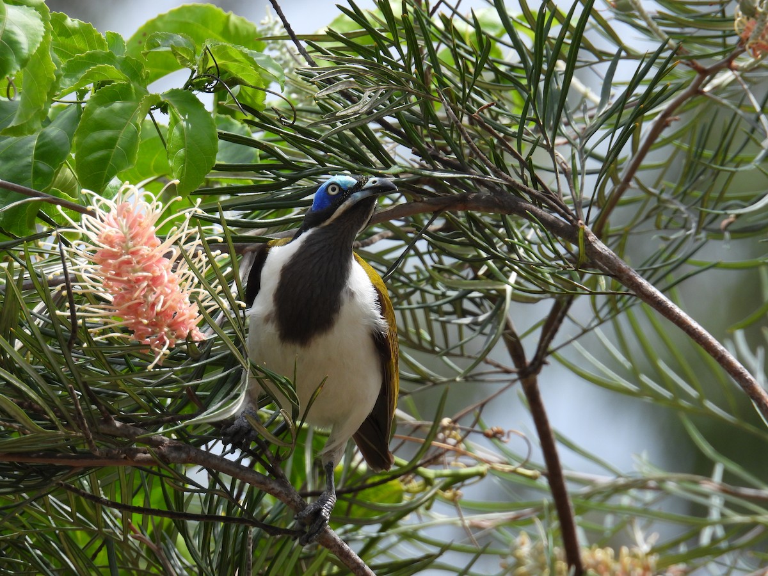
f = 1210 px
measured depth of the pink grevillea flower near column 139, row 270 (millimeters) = 620
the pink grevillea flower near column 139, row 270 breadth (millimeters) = 82
